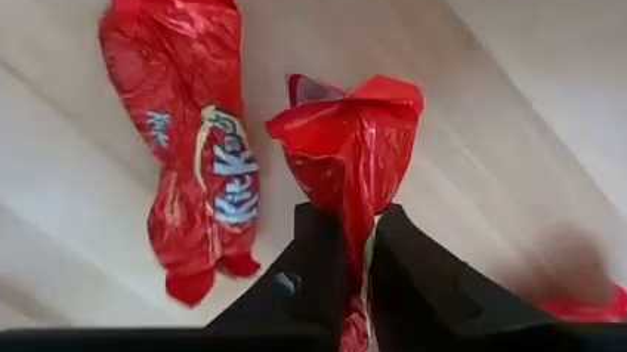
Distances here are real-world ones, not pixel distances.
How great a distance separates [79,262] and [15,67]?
0.222 feet

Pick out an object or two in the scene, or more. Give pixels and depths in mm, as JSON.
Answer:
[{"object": "counter", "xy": [541, 61], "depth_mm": 105}, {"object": "red candy", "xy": [349, 158], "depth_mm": 93}]

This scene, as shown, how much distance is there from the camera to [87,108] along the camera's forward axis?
0.125 metres

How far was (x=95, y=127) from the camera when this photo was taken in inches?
5.03

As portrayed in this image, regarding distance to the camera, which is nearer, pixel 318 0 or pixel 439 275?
pixel 439 275

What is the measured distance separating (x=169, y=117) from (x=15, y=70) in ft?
0.157

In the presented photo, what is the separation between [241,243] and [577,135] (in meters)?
0.087

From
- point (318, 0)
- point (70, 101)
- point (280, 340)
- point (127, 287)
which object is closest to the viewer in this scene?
point (280, 340)

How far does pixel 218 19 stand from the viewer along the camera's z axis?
9.7 cm

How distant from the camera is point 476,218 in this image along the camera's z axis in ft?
0.431

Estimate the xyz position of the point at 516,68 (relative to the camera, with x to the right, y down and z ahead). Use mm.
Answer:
(46, -24, 107)

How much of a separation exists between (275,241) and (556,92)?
0.278 feet

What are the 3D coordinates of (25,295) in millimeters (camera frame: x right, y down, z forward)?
(-101, 42, 171)

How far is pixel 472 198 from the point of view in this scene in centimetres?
12.8

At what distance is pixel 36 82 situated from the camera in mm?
122

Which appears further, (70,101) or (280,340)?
(70,101)

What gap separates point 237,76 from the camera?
4.10 inches

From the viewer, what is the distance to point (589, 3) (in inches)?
3.82
